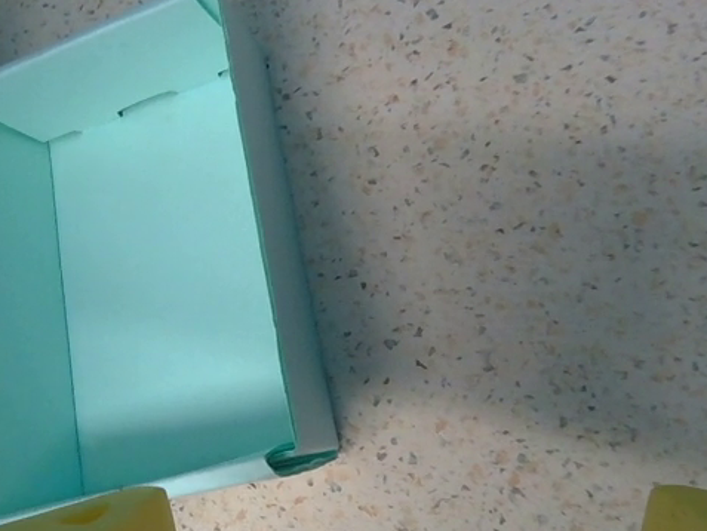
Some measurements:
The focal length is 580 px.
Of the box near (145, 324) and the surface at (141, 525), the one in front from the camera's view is the surface at (141, 525).
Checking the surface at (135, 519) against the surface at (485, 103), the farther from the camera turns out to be the surface at (485, 103).
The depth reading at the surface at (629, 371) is 158 millimetres.
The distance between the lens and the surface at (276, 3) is 226 millimetres.
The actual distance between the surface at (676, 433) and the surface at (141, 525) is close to 137 millimetres.
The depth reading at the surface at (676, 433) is 150 millimetres.
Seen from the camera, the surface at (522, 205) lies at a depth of 178 millimetres.
